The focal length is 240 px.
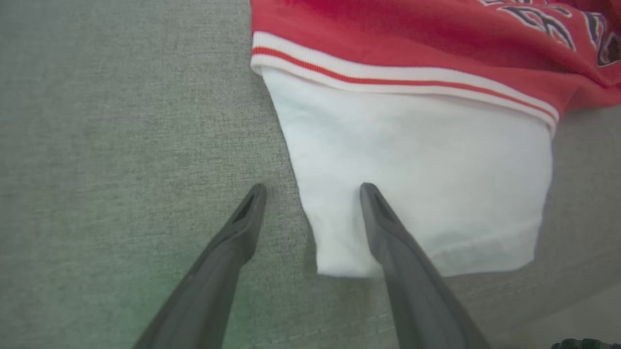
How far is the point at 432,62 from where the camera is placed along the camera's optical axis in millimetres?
123

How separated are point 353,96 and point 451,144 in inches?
2.14

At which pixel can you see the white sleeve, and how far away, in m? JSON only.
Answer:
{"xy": [417, 146], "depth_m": 0.115}

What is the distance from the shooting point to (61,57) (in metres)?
0.10

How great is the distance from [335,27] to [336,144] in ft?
0.21

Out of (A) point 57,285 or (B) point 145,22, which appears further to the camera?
(B) point 145,22

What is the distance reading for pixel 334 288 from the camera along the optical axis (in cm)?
10.2

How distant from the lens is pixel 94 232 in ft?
0.30

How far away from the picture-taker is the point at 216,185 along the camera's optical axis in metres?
0.10

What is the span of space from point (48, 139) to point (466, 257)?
19.1 cm

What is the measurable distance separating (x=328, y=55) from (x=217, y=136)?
0.07m

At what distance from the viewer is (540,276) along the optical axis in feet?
0.36

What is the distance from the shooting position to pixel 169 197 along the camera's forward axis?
3.93 inches

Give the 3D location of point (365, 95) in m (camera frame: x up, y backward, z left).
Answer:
(0.044, -0.116, -0.027)

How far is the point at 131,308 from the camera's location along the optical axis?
89 mm

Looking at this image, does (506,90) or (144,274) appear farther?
(506,90)

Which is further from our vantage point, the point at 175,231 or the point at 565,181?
the point at 565,181

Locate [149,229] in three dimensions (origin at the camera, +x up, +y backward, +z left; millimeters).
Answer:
(-18, -96, 67)
